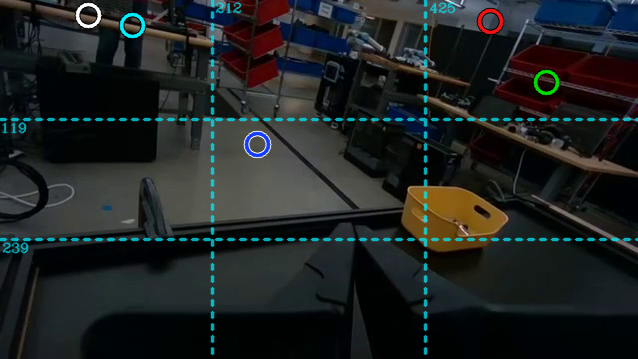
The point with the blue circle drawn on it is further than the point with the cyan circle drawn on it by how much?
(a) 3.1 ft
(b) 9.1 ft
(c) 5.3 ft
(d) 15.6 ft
a
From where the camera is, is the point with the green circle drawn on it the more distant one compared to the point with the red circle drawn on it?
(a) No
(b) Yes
a
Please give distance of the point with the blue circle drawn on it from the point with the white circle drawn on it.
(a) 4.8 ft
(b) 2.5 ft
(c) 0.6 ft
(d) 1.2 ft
a
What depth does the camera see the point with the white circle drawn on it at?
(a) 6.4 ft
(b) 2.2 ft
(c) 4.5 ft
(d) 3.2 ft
a
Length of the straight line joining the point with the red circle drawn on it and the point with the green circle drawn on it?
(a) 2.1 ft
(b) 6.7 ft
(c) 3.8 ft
c
